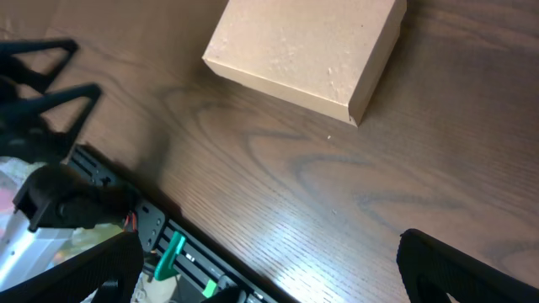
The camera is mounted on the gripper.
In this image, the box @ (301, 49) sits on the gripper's right.
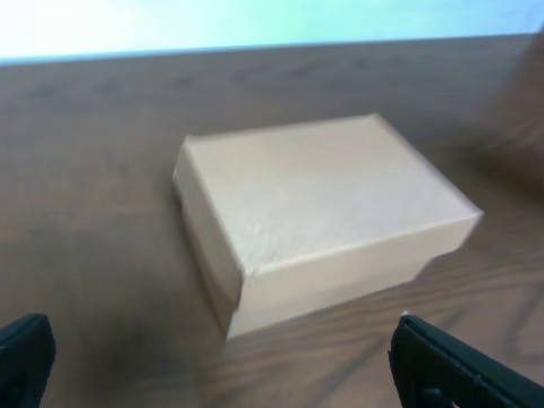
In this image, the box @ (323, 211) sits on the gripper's right.
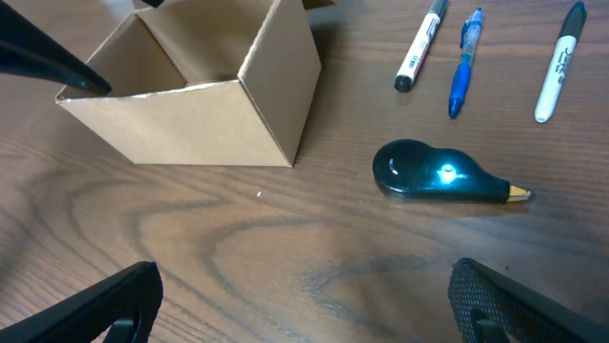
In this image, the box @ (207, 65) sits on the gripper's left.
